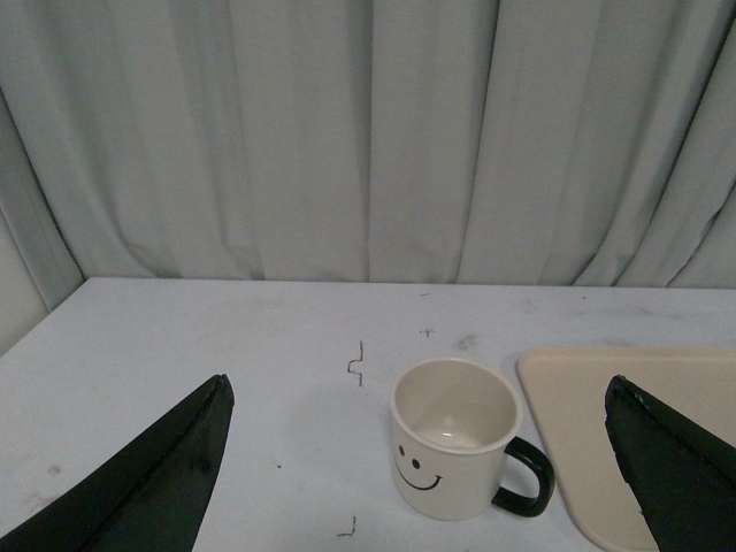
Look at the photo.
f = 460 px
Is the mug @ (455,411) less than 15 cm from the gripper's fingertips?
No
